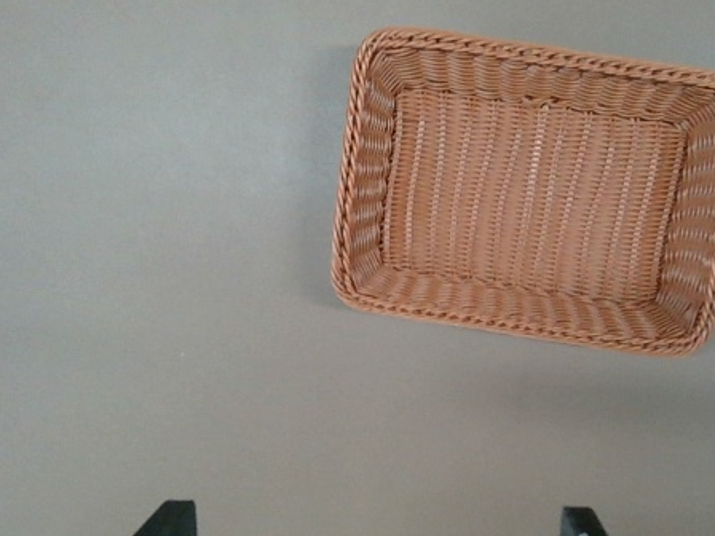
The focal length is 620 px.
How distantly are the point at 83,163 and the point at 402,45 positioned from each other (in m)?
0.338

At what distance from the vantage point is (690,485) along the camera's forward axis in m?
0.587

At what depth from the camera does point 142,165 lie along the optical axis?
2.085 ft

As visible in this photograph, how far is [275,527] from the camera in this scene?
655 mm

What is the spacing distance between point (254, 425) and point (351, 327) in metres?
0.147

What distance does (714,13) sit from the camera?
0.544 metres

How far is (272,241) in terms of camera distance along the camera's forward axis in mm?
625

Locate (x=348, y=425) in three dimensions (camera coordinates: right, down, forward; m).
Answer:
(-0.009, 0.162, 0.633)

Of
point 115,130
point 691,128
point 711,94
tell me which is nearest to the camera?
point 711,94

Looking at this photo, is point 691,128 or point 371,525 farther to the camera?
point 371,525

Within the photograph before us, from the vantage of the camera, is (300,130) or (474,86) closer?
(474,86)

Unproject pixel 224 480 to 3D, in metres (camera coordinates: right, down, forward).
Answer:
(-0.141, 0.226, 0.658)

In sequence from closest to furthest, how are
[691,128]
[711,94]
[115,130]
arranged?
[711,94]
[691,128]
[115,130]

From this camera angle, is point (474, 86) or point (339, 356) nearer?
point (474, 86)

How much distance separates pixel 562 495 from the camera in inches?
23.91

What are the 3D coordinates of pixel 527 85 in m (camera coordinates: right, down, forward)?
(0.153, -0.164, 0.553)

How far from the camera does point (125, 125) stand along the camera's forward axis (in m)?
0.634

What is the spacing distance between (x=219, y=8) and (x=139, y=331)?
1.067 feet

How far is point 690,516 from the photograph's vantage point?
590 mm

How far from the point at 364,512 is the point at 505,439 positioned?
0.168 meters

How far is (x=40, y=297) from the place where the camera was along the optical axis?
0.665 metres

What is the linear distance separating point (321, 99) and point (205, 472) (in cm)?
40.2

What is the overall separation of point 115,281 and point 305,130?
0.812ft
